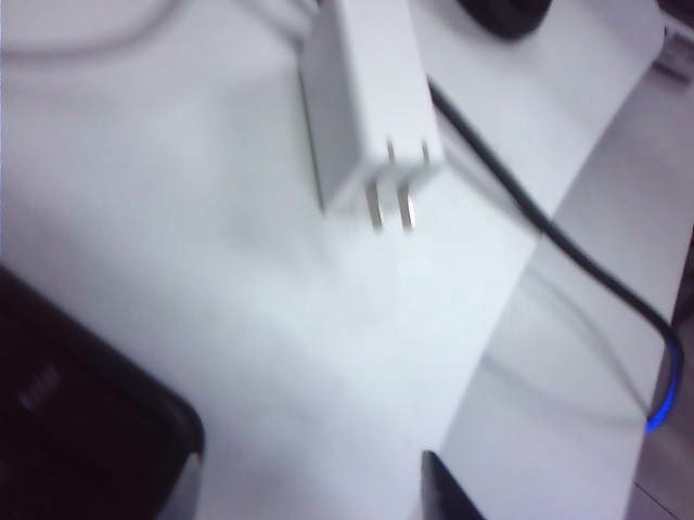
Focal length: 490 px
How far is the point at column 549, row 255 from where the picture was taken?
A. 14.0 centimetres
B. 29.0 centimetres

B. 29.0 centimetres

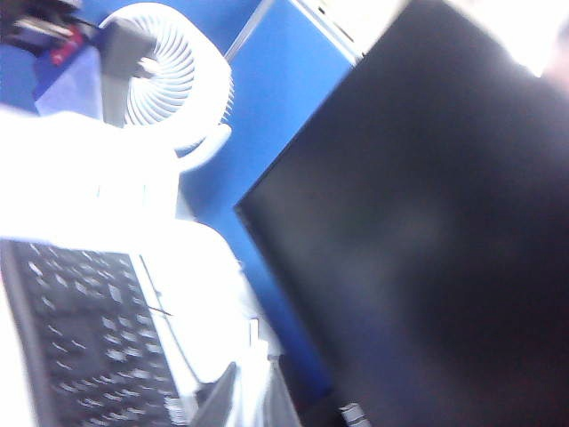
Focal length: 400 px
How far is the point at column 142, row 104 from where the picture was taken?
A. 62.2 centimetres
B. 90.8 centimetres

A. 62.2 centimetres

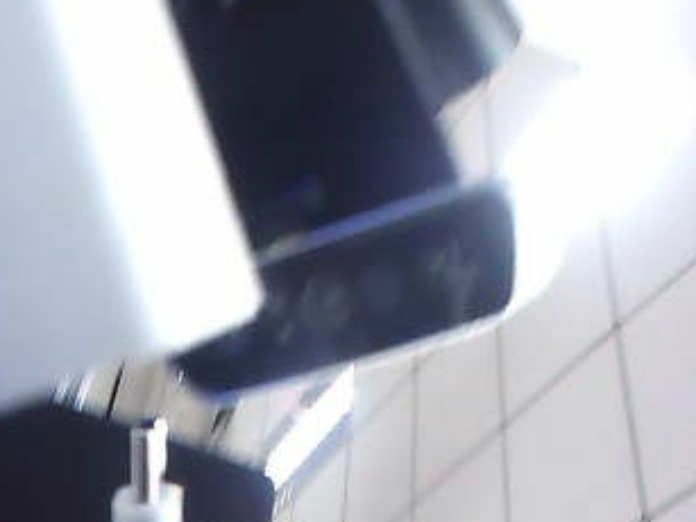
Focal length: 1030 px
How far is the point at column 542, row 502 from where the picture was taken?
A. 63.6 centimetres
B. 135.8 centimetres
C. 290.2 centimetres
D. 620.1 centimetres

C. 290.2 centimetres

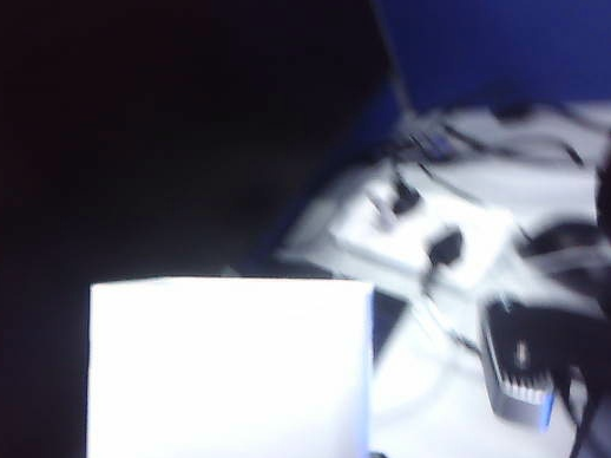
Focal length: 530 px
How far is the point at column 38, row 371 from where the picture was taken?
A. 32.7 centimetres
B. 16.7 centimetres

A. 32.7 centimetres

